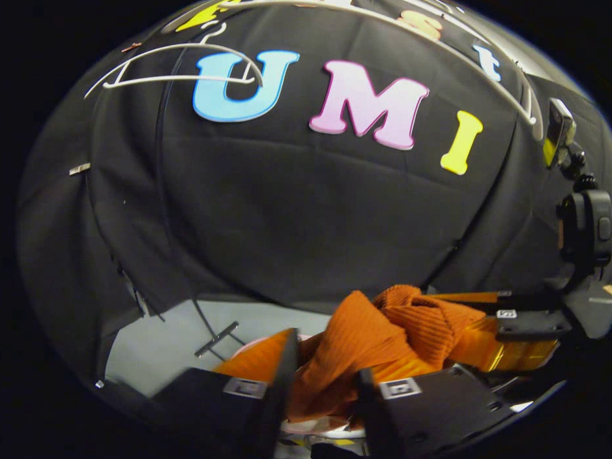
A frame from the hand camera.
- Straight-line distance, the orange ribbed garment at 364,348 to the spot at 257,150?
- Roughly 572 millimeters.
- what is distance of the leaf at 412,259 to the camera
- Not visible.
